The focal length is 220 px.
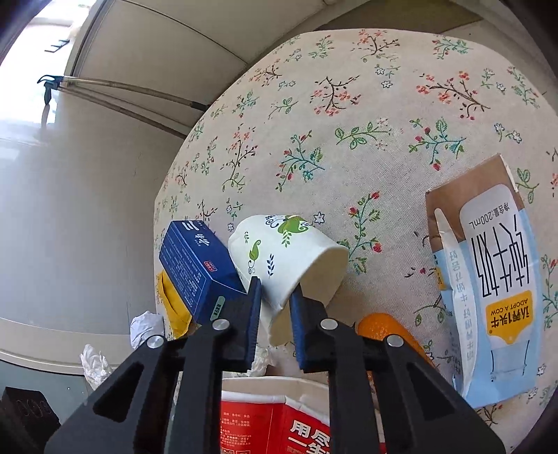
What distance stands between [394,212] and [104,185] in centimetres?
69.1

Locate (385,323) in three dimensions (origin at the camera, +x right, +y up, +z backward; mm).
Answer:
(61, -51, -100)

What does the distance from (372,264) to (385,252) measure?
0.037 ft

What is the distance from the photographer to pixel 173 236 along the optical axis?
218 mm

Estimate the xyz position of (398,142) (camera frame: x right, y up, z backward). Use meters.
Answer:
(0.085, 0.061, -0.121)

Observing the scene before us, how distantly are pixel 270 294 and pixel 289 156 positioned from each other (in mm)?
120

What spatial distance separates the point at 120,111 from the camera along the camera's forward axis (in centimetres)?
49.4

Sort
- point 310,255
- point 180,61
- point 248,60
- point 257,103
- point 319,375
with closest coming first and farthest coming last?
point 310,255, point 319,375, point 257,103, point 180,61, point 248,60

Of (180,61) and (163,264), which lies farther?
(180,61)

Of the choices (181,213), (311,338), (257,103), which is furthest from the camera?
(181,213)

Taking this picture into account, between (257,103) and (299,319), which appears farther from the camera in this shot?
(257,103)

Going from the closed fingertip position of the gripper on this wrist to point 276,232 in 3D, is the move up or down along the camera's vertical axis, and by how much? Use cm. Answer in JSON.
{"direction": "up", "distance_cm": 3.6}

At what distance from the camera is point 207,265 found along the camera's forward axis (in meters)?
0.178

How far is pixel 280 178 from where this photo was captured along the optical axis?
18.4 centimetres

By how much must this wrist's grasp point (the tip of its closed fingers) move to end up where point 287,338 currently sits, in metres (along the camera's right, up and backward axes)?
(0.008, -0.038, -0.007)

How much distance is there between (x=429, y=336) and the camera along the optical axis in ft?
0.296

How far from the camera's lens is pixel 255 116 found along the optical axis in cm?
21.9

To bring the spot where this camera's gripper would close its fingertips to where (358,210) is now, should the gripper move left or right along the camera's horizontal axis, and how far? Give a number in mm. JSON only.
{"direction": "right", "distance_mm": 55}

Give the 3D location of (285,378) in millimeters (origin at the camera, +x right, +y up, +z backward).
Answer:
(8, -118, -143)

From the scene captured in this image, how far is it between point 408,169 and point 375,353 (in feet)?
0.362

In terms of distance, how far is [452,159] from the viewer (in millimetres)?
95

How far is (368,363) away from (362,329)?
0.048 meters

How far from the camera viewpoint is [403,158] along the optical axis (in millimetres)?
118

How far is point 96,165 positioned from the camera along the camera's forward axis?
1.530 feet

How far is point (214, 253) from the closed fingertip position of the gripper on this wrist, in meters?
0.092

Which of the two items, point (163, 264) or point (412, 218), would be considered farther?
point (163, 264)

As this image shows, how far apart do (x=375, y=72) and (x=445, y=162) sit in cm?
10.5
